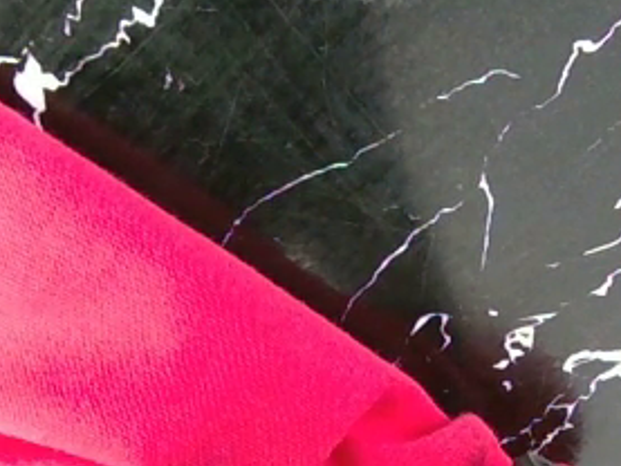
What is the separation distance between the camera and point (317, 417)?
0.423 feet

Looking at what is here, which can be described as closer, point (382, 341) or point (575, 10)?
point (575, 10)

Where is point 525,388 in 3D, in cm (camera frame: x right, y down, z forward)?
(4.0, 2.9, 15.9)

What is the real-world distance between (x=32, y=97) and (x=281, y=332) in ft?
0.15

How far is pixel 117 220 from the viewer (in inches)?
4.57

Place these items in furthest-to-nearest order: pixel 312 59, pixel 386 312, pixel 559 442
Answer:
pixel 559 442, pixel 386 312, pixel 312 59

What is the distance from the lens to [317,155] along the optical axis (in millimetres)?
127

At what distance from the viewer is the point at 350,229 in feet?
0.44

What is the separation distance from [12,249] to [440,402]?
7.9 cm

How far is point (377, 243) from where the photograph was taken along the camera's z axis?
136 millimetres

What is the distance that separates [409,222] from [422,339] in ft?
0.08

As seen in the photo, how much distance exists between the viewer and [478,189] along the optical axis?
0.444 feet

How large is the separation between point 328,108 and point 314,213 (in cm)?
1.6

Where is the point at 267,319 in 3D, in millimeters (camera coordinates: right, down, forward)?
(-6, 12, 125)

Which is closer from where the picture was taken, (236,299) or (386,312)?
(236,299)

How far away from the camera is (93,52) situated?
0.11 metres

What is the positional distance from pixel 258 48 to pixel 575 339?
78 millimetres

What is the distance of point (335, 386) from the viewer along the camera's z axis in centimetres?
12.9

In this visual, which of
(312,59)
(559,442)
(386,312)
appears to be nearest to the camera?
(312,59)

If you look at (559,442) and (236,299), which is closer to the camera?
(236,299)

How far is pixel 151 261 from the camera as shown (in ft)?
0.39

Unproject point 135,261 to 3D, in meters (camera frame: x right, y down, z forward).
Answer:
(-0.023, 0.004, 0.118)
